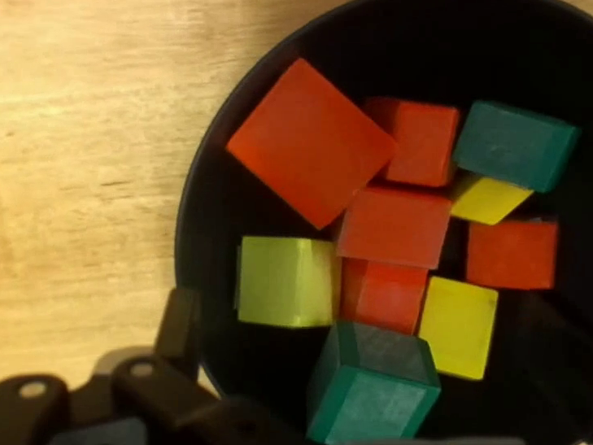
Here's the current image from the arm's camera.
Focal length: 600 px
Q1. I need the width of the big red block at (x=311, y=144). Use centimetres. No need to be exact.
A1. 5 cm

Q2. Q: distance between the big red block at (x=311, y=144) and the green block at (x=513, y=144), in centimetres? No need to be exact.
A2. 7 cm

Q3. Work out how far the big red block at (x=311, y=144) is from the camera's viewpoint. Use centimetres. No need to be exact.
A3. 21 cm

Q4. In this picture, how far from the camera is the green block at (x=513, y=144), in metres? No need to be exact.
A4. 0.21 m

